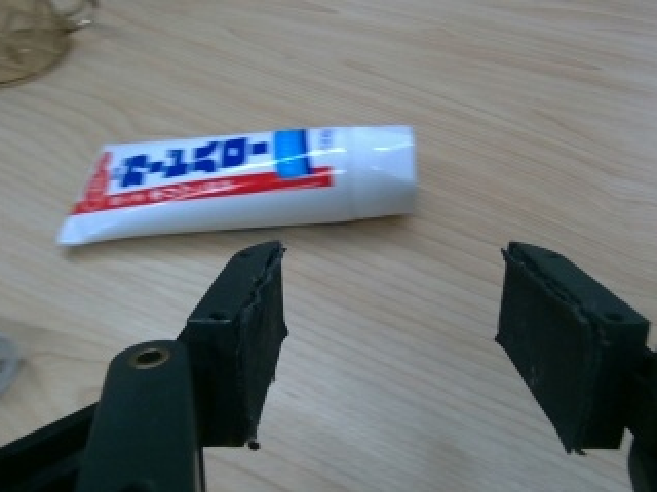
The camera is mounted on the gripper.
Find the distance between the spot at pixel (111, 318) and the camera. 181 mm
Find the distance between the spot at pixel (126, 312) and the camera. 182 mm
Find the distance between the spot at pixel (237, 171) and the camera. 181 mm
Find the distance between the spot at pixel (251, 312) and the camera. 75 mm
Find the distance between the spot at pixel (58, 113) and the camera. 264 mm
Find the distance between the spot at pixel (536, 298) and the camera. 82 mm
